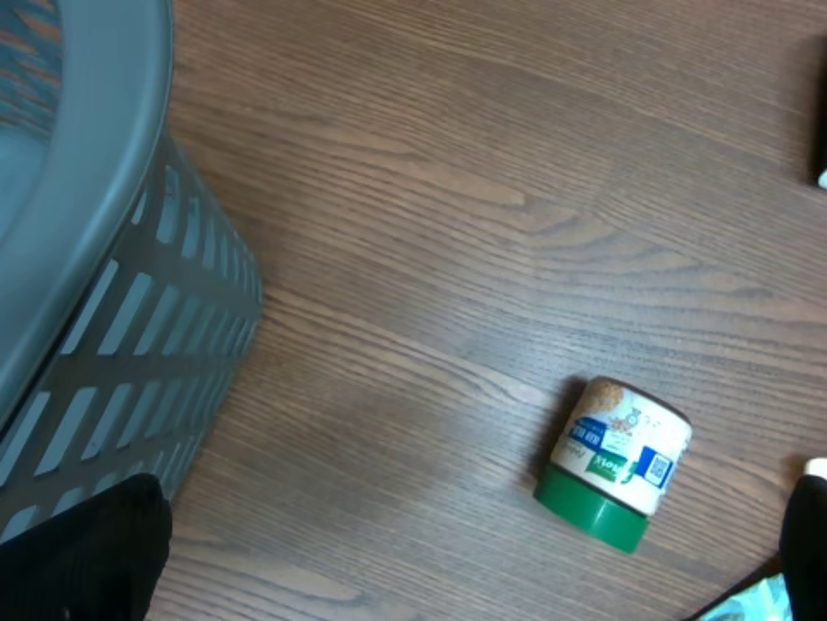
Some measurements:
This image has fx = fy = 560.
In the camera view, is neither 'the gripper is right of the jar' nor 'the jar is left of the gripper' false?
no
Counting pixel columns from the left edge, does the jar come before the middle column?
no
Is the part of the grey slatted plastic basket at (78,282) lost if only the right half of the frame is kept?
yes
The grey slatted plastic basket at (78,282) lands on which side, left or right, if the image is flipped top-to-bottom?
left
